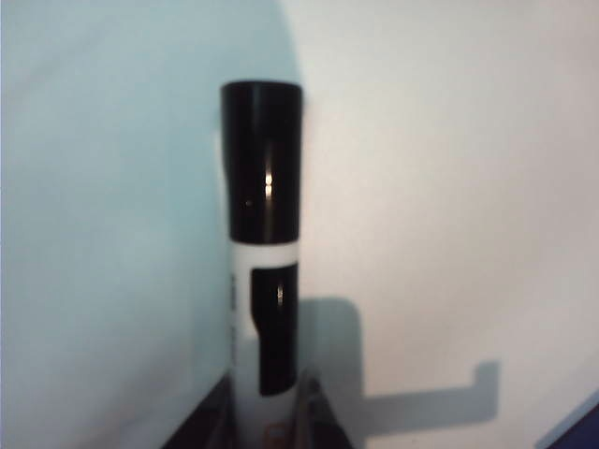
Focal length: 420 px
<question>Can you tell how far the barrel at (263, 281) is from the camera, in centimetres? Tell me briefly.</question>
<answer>I'd estimate 8.3 cm.</answer>
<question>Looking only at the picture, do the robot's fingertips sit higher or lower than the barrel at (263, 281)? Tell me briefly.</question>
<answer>In the picture, the robot's fingertips appear lower than the barrel at (263, 281).</answer>
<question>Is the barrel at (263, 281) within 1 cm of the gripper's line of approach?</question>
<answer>nope</answer>
